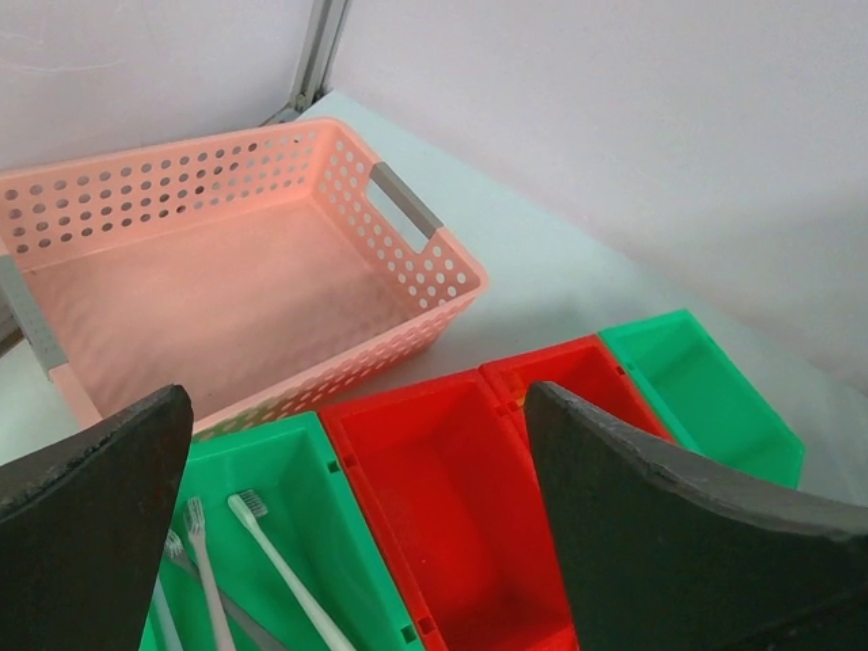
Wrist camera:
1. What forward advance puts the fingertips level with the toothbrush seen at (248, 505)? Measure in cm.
~6.2 centimeters
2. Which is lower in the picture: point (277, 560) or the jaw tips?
point (277, 560)
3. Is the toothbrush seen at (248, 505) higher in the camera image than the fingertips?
no
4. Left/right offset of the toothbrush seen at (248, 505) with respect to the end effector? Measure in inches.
2.6 inches left
